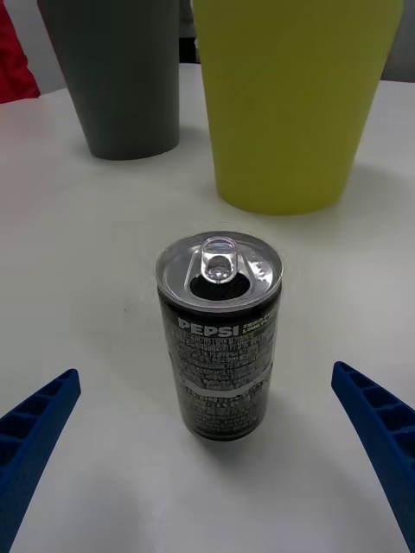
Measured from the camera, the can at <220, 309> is 12.1 cm away.
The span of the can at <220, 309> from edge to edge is 4.7 cm.
